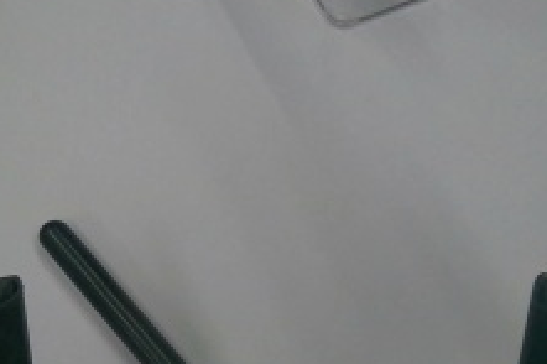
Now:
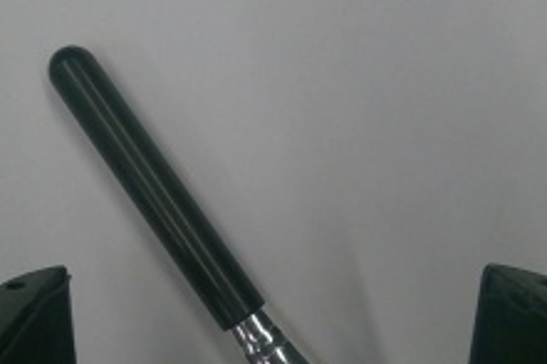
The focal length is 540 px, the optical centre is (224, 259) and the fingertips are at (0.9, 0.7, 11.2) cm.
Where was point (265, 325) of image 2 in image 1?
out of view
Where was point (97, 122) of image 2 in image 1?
[73, 265]
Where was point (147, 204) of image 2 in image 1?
[108, 313]
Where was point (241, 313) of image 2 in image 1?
out of view
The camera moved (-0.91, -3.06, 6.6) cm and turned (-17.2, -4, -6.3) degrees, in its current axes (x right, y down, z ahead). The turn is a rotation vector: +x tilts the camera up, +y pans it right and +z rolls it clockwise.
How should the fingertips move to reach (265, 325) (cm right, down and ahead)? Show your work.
In image 1: out of view, so can't triangulate
Depth ~ 12.6 cm
Right of the camera = (x - centre x) * depth / focal length = (265 - 224) * 12.6 / 540 = 1.0 cm
Down from the camera = (y - centre y) * depth / focal length = (325 - 259) * 12.6 / 540 = 1.5 cm
From the fingertips = (right, down, depth) - fingertips = (1.0, 1.5, 12.6) - (0.9, 0.7, 11.2) = (0.1, 0.8, 1.4) cm
Between the fingers? maybe
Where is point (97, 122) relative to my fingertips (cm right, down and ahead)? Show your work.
In image 1: (73, 265)
Lens distortion: small
With the camera's turn undone = (73, 265) rotated by (17.2, 4, 6.3) degrees = (116, 85)
Parallax in y = 85 - 122 = -37 px
Pixels from centre = 85 - 259 = -174 px
Depth = (focal length * move down - pixels from centre * move ahead) / parallax = (540 * (-3.06) - (-174) * 6.6) / (-37) = (-1652.4 - (-1148.4)) / (-37) = -504 / (-37) = 13.6 cm
Right of the camera = (x - centre x) * depth / focal length = (97 - 224) * 13.6 / 540 = -3.2 cm
Down from the camera = (y - centre y) * depth / focal length = (122 - 259) * 13.6 / 540 = -3.5 cm
From the fingertips = (right, down, depth) - fingertips = (-3.2, -3.5, 13.6) - (0.9, 0.7, 11.2) = (-4.1, -4.2, 2.4) cm
Between the fingers? no
